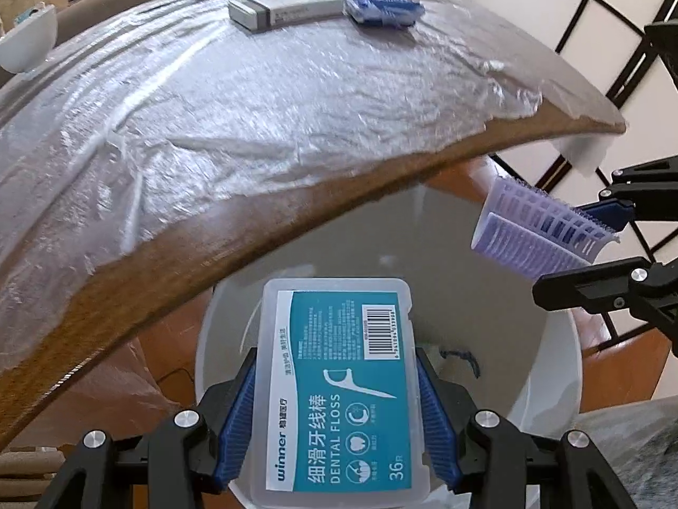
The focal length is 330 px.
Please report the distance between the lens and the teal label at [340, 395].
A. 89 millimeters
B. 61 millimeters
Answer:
A
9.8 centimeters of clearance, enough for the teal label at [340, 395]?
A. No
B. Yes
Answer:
B
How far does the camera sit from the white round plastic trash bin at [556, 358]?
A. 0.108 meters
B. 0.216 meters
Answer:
B
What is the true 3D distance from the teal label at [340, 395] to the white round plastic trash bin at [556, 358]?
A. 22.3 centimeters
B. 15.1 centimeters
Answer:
A
